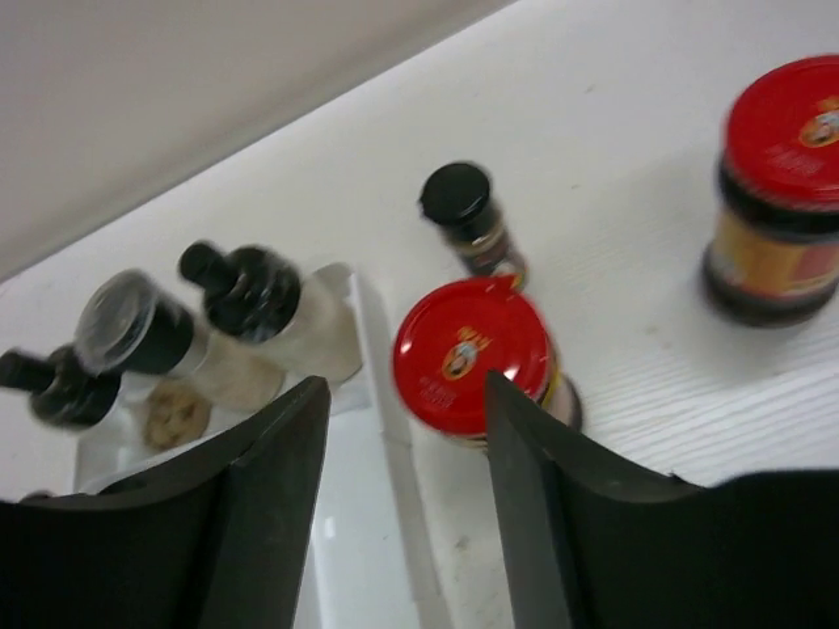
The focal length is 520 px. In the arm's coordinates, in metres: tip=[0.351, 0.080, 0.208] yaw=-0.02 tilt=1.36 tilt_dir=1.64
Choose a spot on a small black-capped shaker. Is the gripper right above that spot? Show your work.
Small black-capped shaker: at (455, 199)
Going straight down, the gripper lands at: (467, 429)
Offset right in the picture ≈ -0.008 m
Offset up in the picture ≈ 0.130 m
Picture right, in the arm's axes = (cos(yaw), sin(yaw)) = (cos(-0.02), sin(-0.02)) = (1.000, -0.020)
Picture up, in the arm's axes = (-sin(yaw), cos(yaw)) = (0.020, 1.000)
Move = offset right × picture right + offset up × picture up = -0.008 × (1.000, -0.020) + 0.130 × (0.020, 1.000) = (-0.005, 0.130) m
Goal = tip + move = (0.351, 0.080) + (-0.005, 0.130) = (0.346, 0.210) m
Distance to move = √((-0.005)² + 0.130²) = 0.130 m
Lined up (within 0.02 m)? 0.130 ≥ 0.02, so no
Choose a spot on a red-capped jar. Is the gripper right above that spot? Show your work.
Red-capped jar: at (770, 267)
Going straight down, the gripper lands at: (467, 429)
Offset right in the picture ≈ 0.127 m
Offset up in the picture ≈ 0.073 m
Picture right, in the arm's axes = (cos(yaw), sin(yaw)) = (cos(-0.02), sin(-0.02)) = (1.000, -0.020)
Picture up, in the arm's axes = (-sin(yaw), cos(yaw)) = (0.020, 1.000)
Move = offset right × picture right + offset up × picture up = 0.127 × (1.000, -0.020) + 0.073 × (0.020, 1.000) = (0.128, 0.070) m
Goal = tip + move = (0.351, 0.080) + (0.128, 0.070) = (0.479, 0.150) m
Distance to move = √(0.128² + 0.070²) = 0.146 m
Lined up (within 0.02 m)? 0.146 ≥ 0.02, so no
